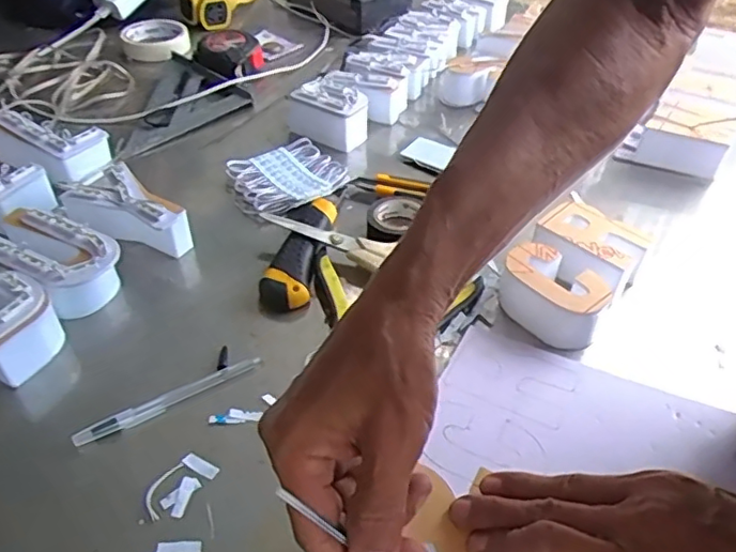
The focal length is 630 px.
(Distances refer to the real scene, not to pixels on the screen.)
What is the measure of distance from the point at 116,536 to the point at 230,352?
151 mm

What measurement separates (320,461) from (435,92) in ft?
2.194

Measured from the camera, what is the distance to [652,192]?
0.668 meters

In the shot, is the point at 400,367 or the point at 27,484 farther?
the point at 27,484

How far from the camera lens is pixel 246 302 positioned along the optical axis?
51.5cm

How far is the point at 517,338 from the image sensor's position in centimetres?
49.6

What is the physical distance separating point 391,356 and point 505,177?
11.5cm

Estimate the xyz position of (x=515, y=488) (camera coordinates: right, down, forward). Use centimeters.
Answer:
(7.6, 11.0, 32.8)

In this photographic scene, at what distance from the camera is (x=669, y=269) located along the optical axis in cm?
67.9

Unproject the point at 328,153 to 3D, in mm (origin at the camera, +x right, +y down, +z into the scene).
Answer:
(-42, -134, 682)

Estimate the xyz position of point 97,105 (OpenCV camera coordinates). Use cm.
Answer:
(-33.6, -21.2, 77.6)

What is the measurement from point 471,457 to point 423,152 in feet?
1.210

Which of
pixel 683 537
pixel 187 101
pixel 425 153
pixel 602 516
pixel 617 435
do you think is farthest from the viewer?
pixel 187 101

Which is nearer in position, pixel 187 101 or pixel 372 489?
pixel 372 489

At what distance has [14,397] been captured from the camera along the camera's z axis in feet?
1.477

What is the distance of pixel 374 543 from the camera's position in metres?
0.266

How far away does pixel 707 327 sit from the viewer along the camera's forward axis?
2.208 ft

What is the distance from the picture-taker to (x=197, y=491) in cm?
39.6

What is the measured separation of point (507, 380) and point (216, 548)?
225 mm

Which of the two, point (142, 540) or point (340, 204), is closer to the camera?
point (142, 540)

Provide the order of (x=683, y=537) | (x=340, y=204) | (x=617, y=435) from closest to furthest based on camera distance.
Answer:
(x=683, y=537)
(x=617, y=435)
(x=340, y=204)

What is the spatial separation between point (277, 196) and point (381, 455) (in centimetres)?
38.8

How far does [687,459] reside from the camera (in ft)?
1.351
